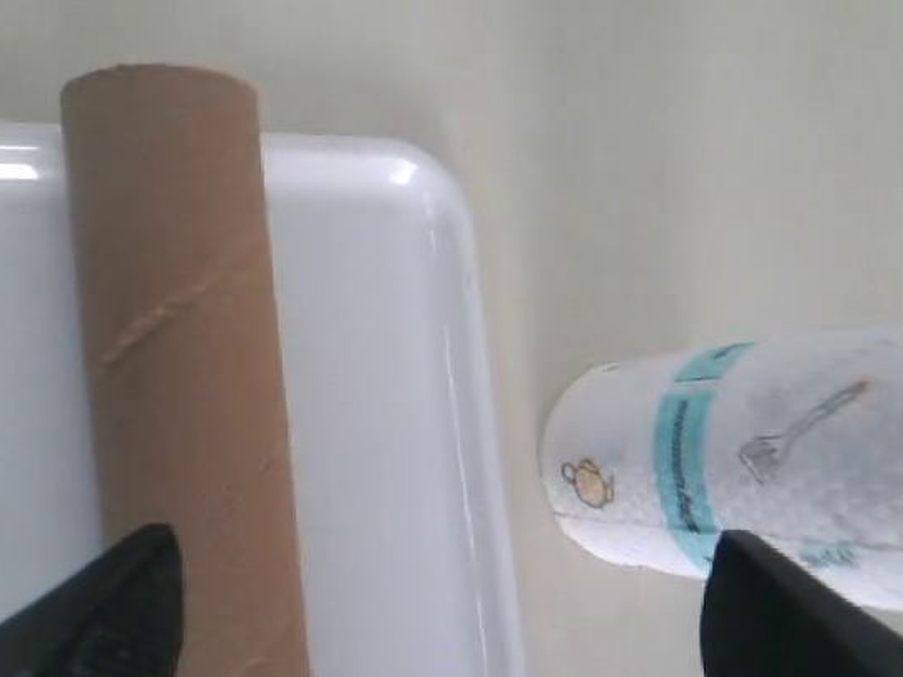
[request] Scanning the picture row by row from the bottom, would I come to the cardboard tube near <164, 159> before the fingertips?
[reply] No.
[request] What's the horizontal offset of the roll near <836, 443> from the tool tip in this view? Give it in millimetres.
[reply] Maybe 96 mm to the right.
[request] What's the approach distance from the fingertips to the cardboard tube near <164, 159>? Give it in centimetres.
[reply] Close to 10.2 cm.
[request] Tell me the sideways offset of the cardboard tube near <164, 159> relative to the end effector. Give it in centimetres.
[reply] I'd say 6.8 cm to the left.
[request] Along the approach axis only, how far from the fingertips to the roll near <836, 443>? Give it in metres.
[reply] Approx. 0.085 m.
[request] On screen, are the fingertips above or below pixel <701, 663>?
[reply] The fingertips appear above pixel <701, 663> in the image.
